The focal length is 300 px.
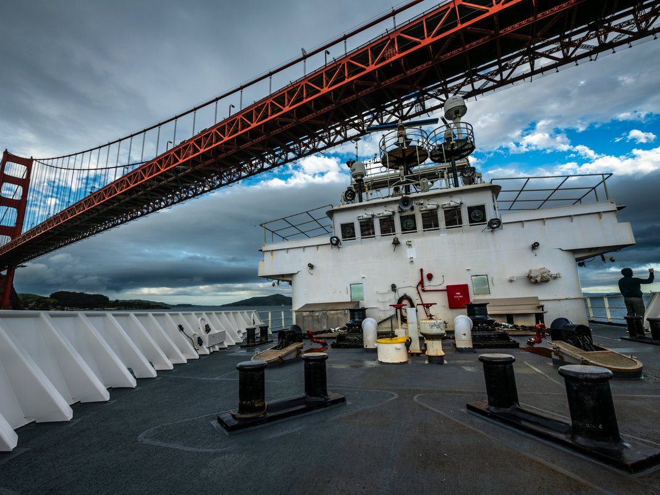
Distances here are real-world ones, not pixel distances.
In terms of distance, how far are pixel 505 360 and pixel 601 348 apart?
179 inches

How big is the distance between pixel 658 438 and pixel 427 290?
388 inches

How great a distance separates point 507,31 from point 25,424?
63.5 ft

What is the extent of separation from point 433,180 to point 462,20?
7869 millimetres

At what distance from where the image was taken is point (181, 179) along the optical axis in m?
29.5

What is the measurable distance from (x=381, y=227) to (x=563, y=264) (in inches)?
285

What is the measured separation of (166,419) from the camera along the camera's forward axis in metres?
3.92

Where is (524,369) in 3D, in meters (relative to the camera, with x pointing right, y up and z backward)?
(3.78, -2.39, -6.03)

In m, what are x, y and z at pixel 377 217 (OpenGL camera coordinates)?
(2.19, 1.40, -14.05)

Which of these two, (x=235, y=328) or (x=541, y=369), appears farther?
(x=235, y=328)

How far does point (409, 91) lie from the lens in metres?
17.4

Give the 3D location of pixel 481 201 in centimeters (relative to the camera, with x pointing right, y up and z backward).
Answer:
(649, 198, -1318)

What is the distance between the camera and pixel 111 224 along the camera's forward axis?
39.1 metres

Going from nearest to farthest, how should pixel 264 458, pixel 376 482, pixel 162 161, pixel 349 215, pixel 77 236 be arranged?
pixel 376 482, pixel 264 458, pixel 349 215, pixel 162 161, pixel 77 236

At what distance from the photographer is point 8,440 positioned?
9.86 ft

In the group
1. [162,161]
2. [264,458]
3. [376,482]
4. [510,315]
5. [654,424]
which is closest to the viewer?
[376,482]

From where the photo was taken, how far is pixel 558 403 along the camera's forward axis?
414cm

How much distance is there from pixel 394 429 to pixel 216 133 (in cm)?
2622

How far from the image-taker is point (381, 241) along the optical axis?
13889mm

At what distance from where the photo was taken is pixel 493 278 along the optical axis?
12633 mm

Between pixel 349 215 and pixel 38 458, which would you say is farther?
pixel 349 215

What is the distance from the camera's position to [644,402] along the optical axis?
4157 millimetres

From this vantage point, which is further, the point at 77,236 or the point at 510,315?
the point at 77,236
